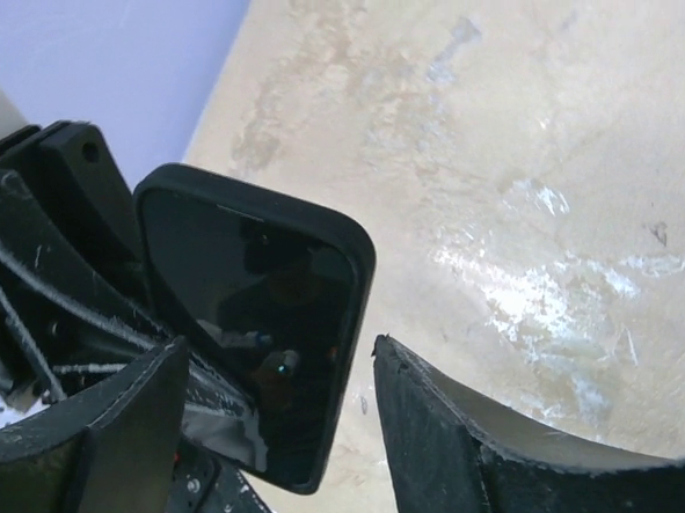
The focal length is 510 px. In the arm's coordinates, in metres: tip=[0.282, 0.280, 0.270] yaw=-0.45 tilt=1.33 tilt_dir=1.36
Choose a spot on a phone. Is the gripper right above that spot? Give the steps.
Phone: at (250, 313)
Where the gripper would land: (318, 384)
Offset right in the picture ≈ -0.006 m
Offset up in the picture ≈ 0.018 m
Picture right, in the arm's axes = (cos(yaw), sin(yaw)) = (cos(-0.45), sin(-0.45)) = (0.900, -0.435)
Picture up, in the arm's axes = (-sin(yaw), cos(yaw)) = (0.435, 0.900)
Move = offset right * picture right + offset up * picture up = -0.006 * (0.900, -0.435) + 0.018 * (0.435, 0.900) = (0.002, 0.019) m
New position = tip + move = (0.282, 0.280) + (0.002, 0.019) = (0.284, 0.299) m
Distance to move = sqrt(0.002^2 + 0.019^2) = 0.019 m
Lined up (within 0.02 m)? 0.019 < 0.02, so yes
